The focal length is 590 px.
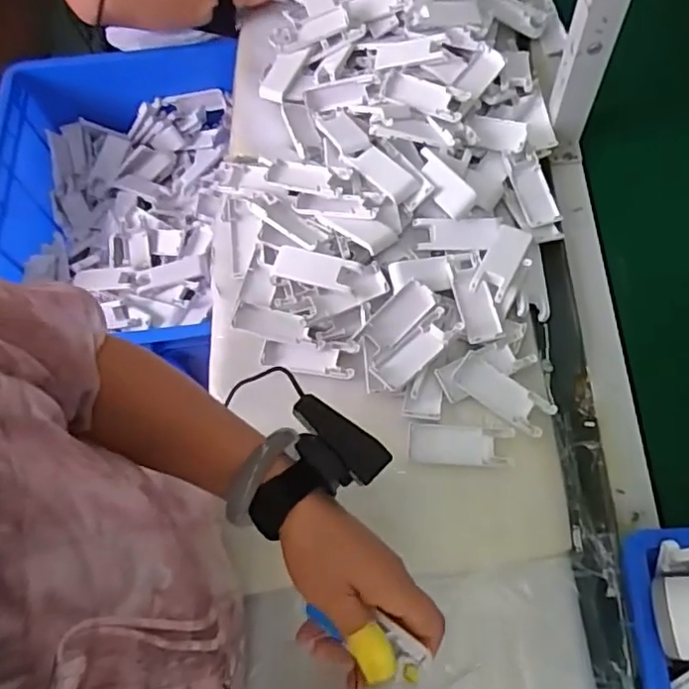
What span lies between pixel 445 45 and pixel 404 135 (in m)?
0.147

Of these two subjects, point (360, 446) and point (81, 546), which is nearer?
point (81, 546)

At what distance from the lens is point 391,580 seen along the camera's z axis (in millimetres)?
368

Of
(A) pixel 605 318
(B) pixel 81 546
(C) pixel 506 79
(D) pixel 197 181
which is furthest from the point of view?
(D) pixel 197 181

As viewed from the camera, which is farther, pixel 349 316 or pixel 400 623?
pixel 349 316

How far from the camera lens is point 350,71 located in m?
0.774

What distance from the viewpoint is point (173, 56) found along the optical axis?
95.6cm

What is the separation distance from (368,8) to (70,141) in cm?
55.9

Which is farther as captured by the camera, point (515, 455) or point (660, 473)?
point (660, 473)

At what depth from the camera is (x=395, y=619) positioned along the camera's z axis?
35.9 centimetres

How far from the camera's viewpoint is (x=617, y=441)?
589mm

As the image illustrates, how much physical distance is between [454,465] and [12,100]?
2.927ft

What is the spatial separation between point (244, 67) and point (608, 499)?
710mm

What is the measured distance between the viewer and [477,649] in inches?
20.65

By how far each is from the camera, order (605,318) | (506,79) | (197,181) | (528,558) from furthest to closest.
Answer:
(197,181)
(506,79)
(605,318)
(528,558)

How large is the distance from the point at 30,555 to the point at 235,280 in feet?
1.482

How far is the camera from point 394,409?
0.606m

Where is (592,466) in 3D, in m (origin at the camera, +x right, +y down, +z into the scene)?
(0.248, 0.122, 0.585)

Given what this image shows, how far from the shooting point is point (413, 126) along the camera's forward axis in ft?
2.281

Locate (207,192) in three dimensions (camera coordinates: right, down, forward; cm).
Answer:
(-20.8, -23.2, 91.3)

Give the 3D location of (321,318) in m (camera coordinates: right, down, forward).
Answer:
(-0.024, -0.028, 0.641)

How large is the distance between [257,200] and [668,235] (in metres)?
0.549

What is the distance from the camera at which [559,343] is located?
0.634 meters
